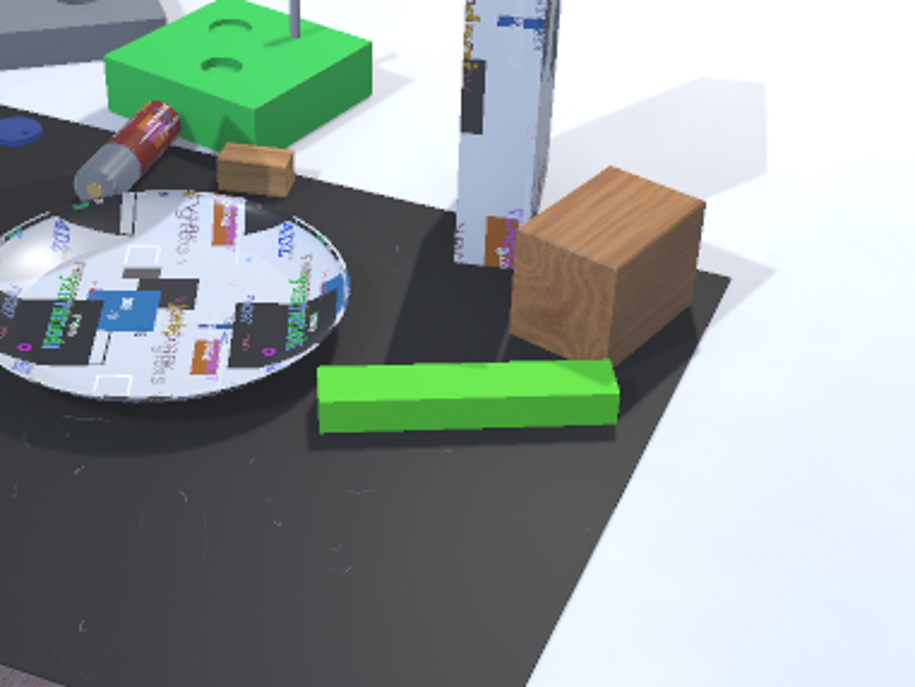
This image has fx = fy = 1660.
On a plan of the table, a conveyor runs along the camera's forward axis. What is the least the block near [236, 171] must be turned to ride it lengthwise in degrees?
82

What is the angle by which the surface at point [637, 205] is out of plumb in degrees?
90

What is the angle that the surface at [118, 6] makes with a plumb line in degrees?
90

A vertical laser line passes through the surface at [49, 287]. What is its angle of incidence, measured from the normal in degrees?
1

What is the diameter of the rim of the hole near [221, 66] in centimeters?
2.0

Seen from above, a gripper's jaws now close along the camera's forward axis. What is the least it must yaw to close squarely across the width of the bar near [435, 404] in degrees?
6

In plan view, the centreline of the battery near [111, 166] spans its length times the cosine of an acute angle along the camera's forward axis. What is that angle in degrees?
15

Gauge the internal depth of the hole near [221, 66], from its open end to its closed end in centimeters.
0.5

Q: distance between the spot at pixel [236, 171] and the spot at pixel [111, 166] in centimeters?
5.6

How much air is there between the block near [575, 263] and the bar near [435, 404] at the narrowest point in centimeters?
0.8

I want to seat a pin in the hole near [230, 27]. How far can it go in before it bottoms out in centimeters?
0.3

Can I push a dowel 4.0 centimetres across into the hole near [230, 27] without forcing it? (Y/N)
N

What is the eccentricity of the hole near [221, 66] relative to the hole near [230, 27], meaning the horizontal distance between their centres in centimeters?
4.4

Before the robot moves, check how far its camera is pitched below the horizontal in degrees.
34

